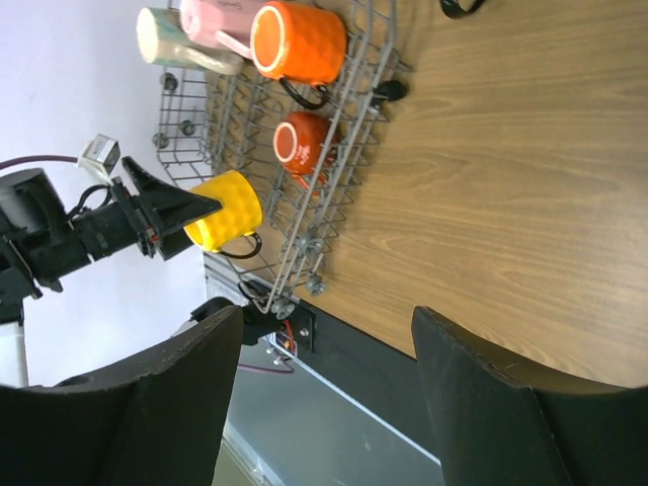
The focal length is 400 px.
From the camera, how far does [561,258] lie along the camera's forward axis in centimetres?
35.3

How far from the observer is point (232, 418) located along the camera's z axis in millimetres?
1030

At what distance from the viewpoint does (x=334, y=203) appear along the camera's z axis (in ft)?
1.84

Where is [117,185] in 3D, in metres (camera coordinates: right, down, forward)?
(-0.249, -0.071, 0.465)

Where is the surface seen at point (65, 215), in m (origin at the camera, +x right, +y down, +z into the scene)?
(-0.290, -0.034, 0.432)

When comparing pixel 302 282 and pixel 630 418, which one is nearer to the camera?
pixel 630 418

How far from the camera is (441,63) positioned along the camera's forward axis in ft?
1.32

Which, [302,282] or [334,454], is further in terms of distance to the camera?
[334,454]

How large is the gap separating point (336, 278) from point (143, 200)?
0.29m

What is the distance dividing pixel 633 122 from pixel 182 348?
353 millimetres

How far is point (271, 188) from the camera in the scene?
0.67 m

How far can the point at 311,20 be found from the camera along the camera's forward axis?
445 mm

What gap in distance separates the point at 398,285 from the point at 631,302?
0.24 metres

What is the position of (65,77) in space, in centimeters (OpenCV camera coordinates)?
(-45.3, -29.0, 67.4)

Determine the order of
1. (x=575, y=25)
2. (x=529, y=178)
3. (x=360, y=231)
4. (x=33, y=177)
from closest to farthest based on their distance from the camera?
(x=575, y=25)
(x=529, y=178)
(x=33, y=177)
(x=360, y=231)

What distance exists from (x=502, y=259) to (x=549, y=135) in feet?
0.41

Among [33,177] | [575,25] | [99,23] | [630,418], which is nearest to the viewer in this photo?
[630,418]

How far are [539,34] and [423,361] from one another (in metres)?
0.33

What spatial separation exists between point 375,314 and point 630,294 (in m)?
0.30

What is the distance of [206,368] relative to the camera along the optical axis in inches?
4.14

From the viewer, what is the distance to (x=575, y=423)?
5.2 cm

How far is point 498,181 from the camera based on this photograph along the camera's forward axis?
0.38 m
